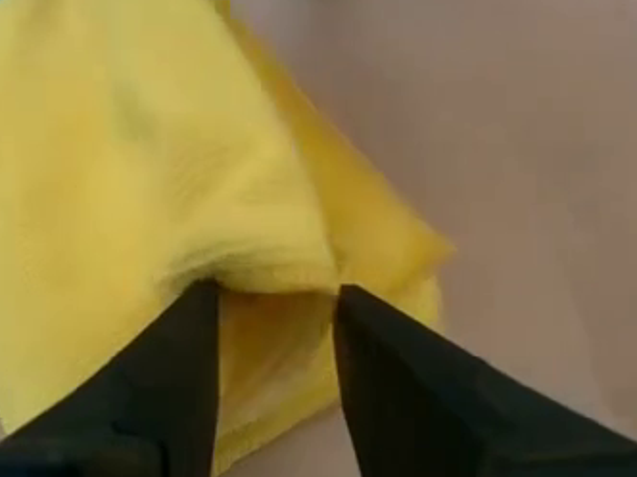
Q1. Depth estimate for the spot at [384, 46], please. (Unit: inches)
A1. I'd estimate 9.0 in.

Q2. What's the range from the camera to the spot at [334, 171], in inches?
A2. Maybe 7.3 in.

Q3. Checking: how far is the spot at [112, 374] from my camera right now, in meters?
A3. Around 0.068 m.

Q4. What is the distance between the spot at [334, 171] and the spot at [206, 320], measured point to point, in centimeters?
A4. Just about 10.5 cm.

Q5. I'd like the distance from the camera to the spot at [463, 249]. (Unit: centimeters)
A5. 18.2 cm from the camera.

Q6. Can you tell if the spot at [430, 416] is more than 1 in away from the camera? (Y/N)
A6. Y

